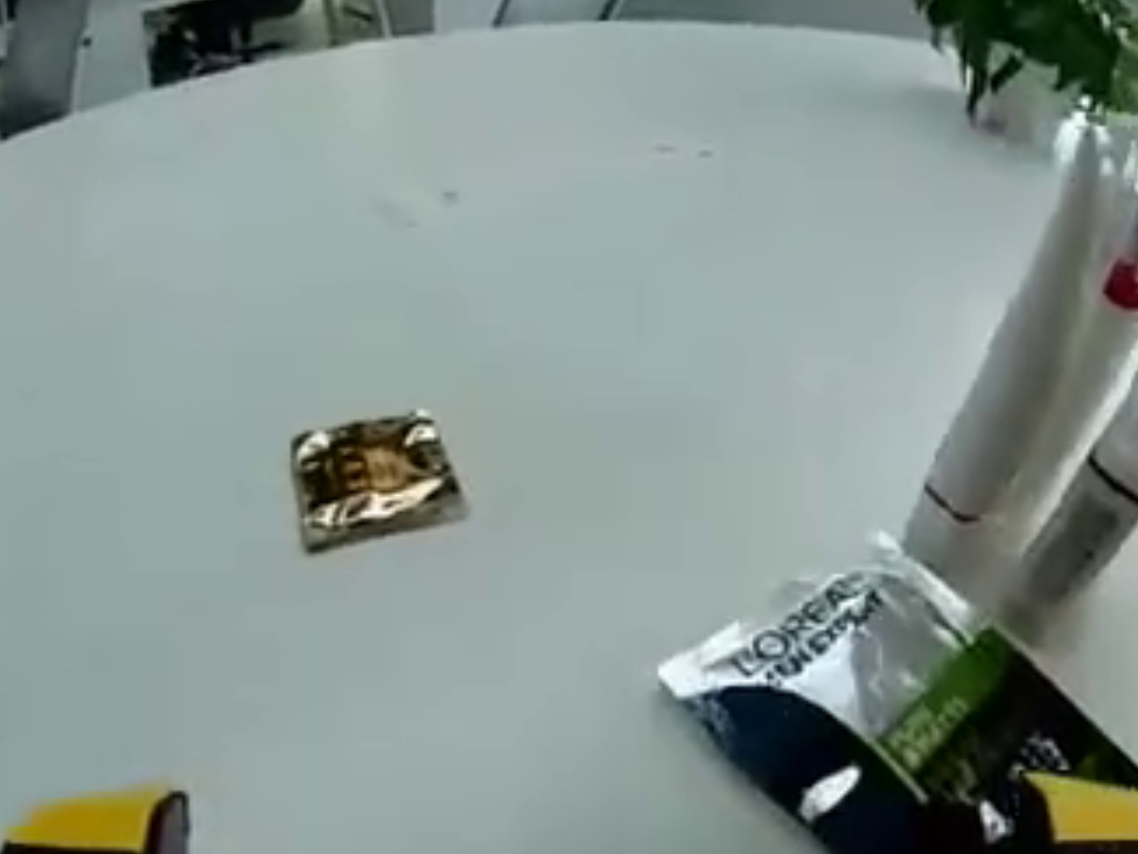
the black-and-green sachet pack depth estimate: 22 cm
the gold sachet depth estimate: 29 cm
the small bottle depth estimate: 20 cm
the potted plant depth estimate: 67 cm
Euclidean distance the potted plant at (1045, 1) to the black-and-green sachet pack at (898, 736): 95 cm
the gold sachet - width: 7 cm
